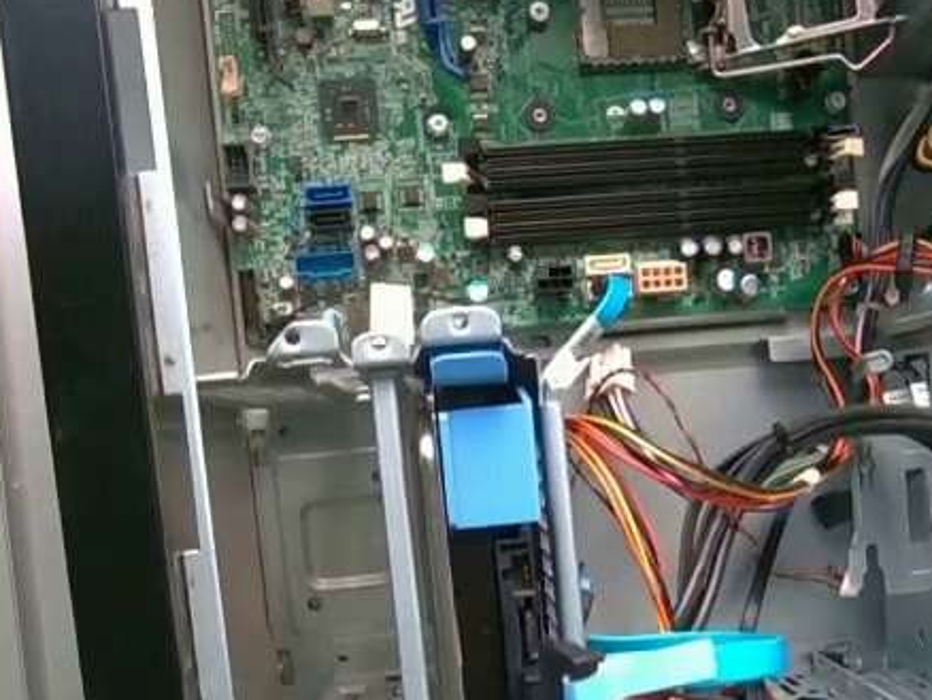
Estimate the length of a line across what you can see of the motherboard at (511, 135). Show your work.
True span: about 24.7 cm
Edge pixels: (222, 149), (847, 119)
Span in pixels = sqrt((847 - 222)^2 + (149 - 119)^2) = 626 px
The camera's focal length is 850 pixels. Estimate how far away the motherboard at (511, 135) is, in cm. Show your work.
Depth = focal length * true span / span in pixels = 850 * 24.7 / 626 = 33.5 cm
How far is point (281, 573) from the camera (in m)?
0.341
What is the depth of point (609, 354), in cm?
34.0
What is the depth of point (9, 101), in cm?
16.0
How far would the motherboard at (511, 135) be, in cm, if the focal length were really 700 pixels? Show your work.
Depth = focal length * true span / span in pixels = 700 * 24.7 / 626 = 27.6 cm
